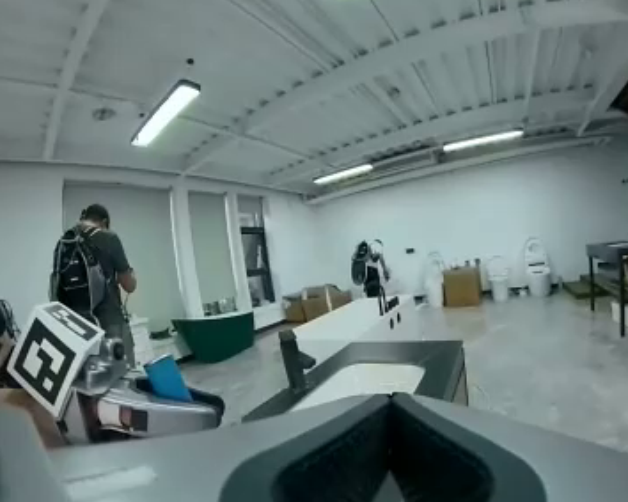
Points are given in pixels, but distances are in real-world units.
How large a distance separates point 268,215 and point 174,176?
1.891 m

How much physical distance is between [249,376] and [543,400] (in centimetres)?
288.5

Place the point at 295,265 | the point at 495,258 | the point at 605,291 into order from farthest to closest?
the point at 295,265, the point at 495,258, the point at 605,291

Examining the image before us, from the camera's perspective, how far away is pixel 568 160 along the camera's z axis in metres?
3.072

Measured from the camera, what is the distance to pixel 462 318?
3.376m

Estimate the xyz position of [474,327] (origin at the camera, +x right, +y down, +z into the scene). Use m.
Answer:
(2.009, 0.989, 2.914)

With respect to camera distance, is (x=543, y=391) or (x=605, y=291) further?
(x=605, y=291)

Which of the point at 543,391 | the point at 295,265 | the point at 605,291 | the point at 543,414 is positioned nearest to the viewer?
the point at 543,414

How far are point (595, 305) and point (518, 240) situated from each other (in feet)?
5.766

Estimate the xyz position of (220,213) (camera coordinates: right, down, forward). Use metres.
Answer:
(-1.681, -0.664, 4.950)

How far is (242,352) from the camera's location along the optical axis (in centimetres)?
396.4

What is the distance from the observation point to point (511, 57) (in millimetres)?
1917

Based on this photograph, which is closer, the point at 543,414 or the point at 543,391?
the point at 543,414

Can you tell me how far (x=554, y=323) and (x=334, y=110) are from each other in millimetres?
3742

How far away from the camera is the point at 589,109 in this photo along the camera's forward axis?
2111mm

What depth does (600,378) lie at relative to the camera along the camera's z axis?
3.455 ft

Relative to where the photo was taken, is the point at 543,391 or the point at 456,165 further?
the point at 456,165

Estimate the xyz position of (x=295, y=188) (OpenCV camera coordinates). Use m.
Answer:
(-0.403, -1.274, 5.624)

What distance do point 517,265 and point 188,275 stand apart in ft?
17.728

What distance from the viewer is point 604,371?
1096 millimetres

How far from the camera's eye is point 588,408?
893mm

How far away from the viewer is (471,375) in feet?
5.984

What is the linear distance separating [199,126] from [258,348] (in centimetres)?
310.6
